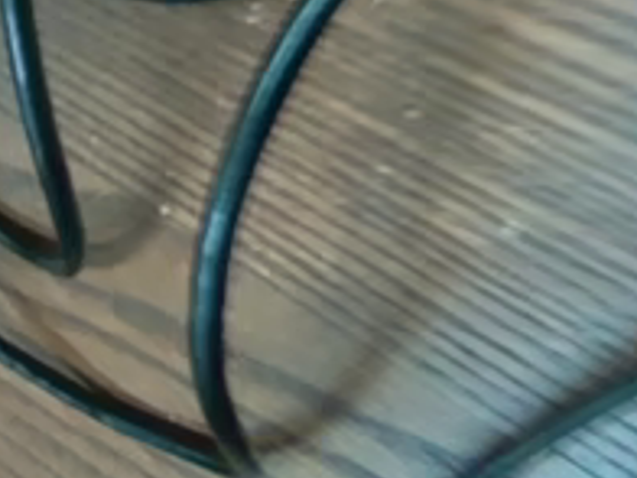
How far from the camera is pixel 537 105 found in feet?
0.471

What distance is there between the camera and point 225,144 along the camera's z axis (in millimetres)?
178

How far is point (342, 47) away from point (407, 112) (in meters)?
0.015

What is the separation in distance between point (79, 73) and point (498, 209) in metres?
0.087

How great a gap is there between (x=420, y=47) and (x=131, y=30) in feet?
0.194

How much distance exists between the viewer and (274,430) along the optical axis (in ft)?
0.607

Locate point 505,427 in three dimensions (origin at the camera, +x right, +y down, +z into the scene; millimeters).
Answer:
(26, 27, 158)

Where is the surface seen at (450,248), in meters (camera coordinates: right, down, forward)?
(0.019, 0.001, 0.157)

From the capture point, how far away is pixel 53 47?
0.198 metres

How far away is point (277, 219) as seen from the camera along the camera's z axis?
0.572 feet

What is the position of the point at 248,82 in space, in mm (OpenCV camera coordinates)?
(-12, -26, 172)

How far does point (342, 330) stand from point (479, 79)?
0.155 ft

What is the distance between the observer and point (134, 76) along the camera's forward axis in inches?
7.36

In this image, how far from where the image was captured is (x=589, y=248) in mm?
144

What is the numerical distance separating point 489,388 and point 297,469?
1.67 inches

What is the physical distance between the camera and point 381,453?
172mm

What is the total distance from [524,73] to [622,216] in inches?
0.89

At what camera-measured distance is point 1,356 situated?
21.6 centimetres
